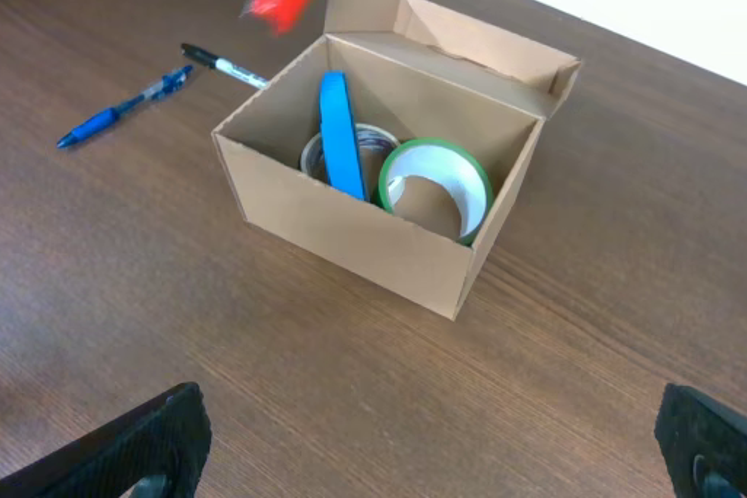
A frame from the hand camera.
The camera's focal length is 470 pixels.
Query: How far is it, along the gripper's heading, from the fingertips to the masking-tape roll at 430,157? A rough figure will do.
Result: 0.29 m.
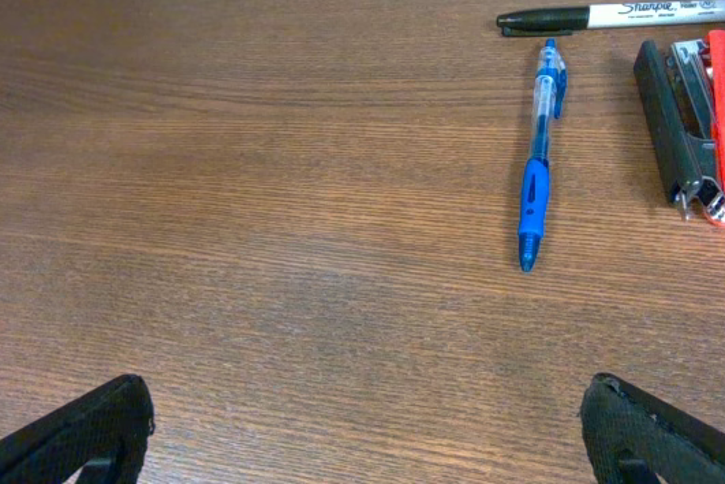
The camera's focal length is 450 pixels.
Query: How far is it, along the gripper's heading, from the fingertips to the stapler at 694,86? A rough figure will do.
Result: 0.14 m.
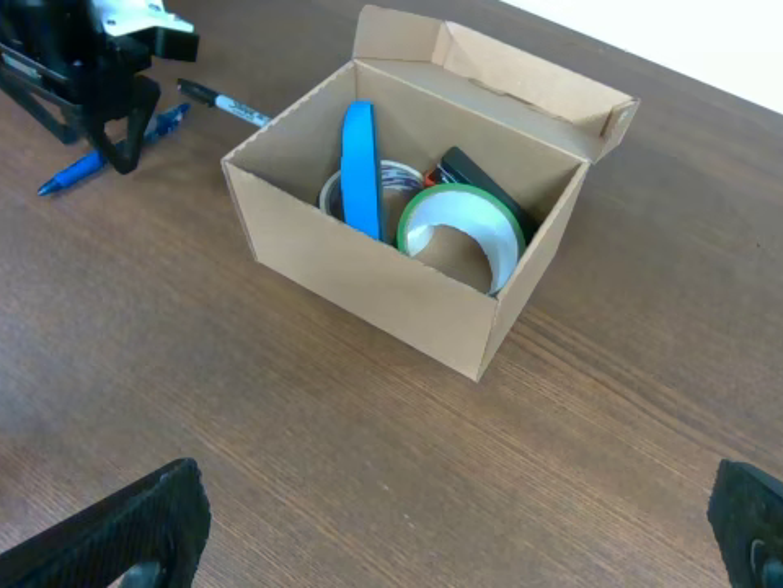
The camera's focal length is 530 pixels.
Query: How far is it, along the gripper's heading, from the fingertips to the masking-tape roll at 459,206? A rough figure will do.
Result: 0.29 m.
